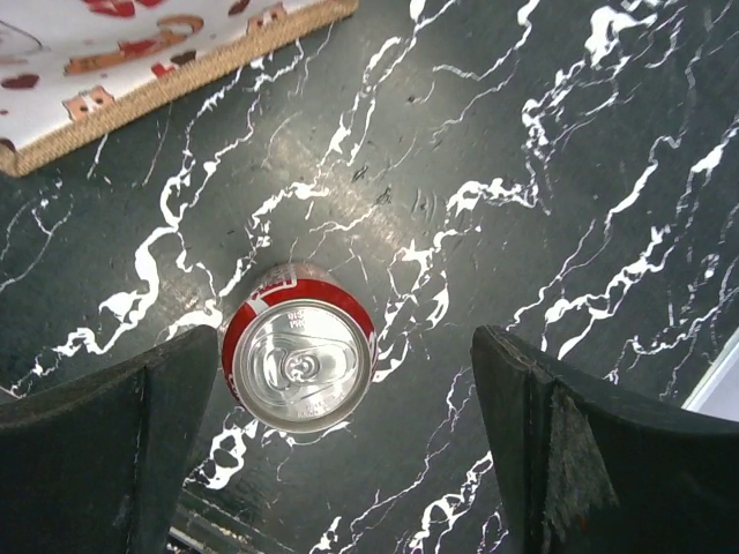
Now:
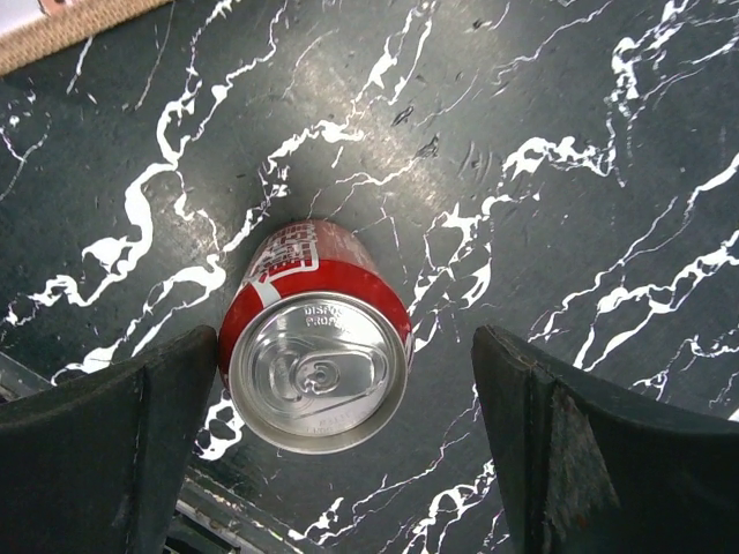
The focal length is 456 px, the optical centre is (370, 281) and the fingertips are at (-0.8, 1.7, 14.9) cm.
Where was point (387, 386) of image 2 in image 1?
[357, 374]
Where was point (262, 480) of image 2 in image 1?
[265, 505]
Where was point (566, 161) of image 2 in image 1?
[498, 197]
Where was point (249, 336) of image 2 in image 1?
[246, 340]
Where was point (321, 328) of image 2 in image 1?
[302, 329]
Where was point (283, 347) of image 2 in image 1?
[273, 346]
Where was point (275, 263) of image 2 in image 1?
[263, 287]
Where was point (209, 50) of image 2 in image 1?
[200, 135]
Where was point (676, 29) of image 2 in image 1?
[568, 90]
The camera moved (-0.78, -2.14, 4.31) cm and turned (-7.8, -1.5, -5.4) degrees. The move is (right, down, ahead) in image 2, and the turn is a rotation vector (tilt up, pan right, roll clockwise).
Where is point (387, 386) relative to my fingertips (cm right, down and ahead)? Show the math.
Match in image 1: (357, 374)
Lens distortion: small
With the camera's turn undone = (357, 374) rotated by (7.8, 1.5, 5.4) degrees = (363, 310)
Parallax in y = 310 - 386 = -76 px
Pixels from centre = 310 - 281 = 29 px
Depth = (focal length * move down - pixels from centre * move ahead) / parallax = (456 * (-2.14) - 29 * 4.31) / (-76) = (-975.84 - 124.99) / (-76) = -1100.83 / (-76) = 14.5 cm
Right of the camera = (x - centre x) * depth / focal length = (387 - 370) * 14.5 / 456 = 0.5 cm
Down from the camera = (y - centre y) * depth / focal length = (386 - 281) * 14.5 / 456 = 3.3 cm
From the fingertips = (right, down, depth) - fingertips = (0.5, 3.3, 14.5) - (-0.8, 1.7, 14.9) = (1.3, 1.6, -0.4) cm
Between the fingers? yes
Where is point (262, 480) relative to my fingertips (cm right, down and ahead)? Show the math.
Match in image 1: (265, 505)
Lens distortion: small
With the camera's turn undone = (265, 505) rotated by (7.8, 1.5, 5.4) degrees = (266, 422)
Parallax in y = 422 - 480 = -58 px
Pixels from centre = 422 - 281 = 141 px
Depth = (focal length * move down - pixels from centre * move ahead) / parallax = (456 * (-2.14) - 141 * 4.31) / (-58) = (-975.84 - 607.71) / (-58) = -1583.55 / (-58) = 27.3 cm
Right of the camera = (x - centre x) * depth / focal length = (262 - 370) * 27.3 / 456 = -6.5 cm
Down from the camera = (y - centre y) * depth / focal length = (480 - 281) * 27.3 / 456 = 11.9 cm
From the fingertips = (right, down, depth) - fingertips = (-6.5, 11.9, 27.3) - (-0.8, 1.7, 14.9) = (-5.7, 10.2, 12.4) cm
Between the fingers? no
